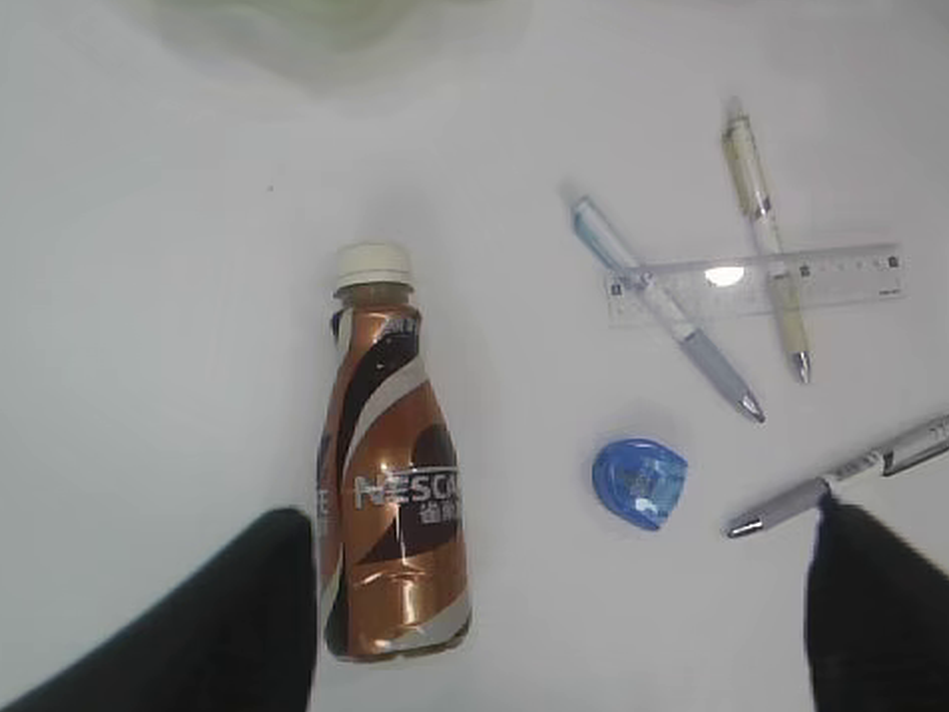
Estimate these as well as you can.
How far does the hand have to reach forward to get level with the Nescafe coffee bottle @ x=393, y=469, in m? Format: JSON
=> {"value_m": 0.229}
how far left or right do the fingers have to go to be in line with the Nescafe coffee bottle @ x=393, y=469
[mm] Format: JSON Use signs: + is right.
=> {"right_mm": -62}
